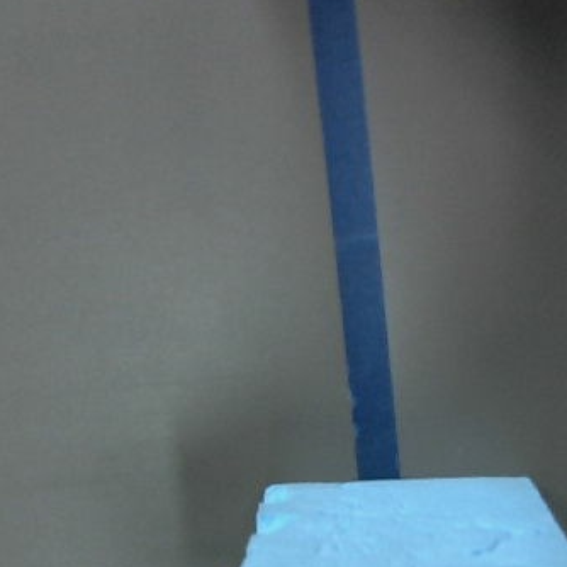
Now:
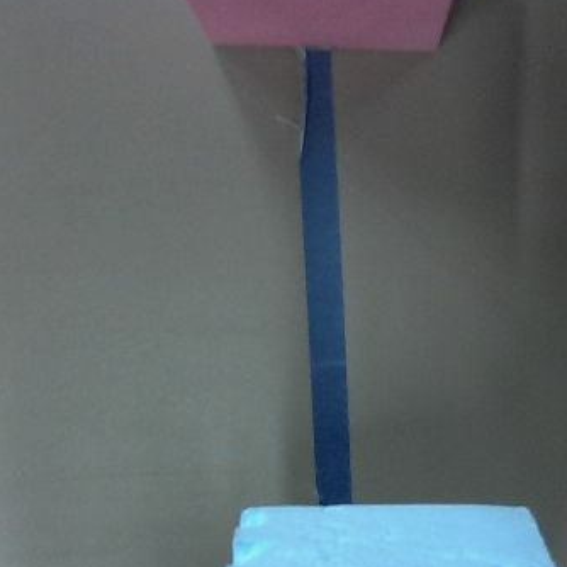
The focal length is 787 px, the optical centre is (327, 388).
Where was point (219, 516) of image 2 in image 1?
[236, 431]
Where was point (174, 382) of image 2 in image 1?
[170, 272]
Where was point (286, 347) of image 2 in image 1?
[303, 220]
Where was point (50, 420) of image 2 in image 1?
[25, 326]
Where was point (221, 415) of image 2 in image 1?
[230, 308]
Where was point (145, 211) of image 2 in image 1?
[119, 58]
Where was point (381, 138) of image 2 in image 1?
out of view
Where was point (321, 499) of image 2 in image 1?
[356, 404]
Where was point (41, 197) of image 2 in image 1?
out of view
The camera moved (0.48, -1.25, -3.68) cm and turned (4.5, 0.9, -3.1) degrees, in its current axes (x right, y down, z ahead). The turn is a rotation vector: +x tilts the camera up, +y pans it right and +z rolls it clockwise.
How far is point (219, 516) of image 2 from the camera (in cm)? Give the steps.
In image 1: (236, 431)
Lens distortion: small
Corrected for the turn = (236, 431) rotated by (-4.5, -0.9, 3.1) degrees = (219, 488)
Shift in y = 488 - 516 = -28 px
Pixels from centre = 488 - 388 = 100 px
Depth = (focal length * move down - pixels from centre * move ahead) / shift = (787 * (-1.25) - 100 * (-3.68)) / (-28) = (-983.75 - (-368)) / (-28) = -615.75 / (-28) = 22.0 cm
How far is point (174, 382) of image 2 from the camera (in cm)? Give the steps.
In image 1: (170, 272)
Lens distortion: small
Corrected for the turn = (170, 272) rotated by (-4.5, -0.9, 3.1) degrees = (163, 326)
Shift in y = 326 - 382 = -56 px
Pixels from centre = 326 - 388 = -62 px
Depth = (focal length * move down - pixels from centre * move ahead) / shift = (787 * (-1.25) - (-62) * (-3.68)) / (-56) = (-983.75 - 228.16) / (-56) = -1211.91 / (-56) = 21.6 cm
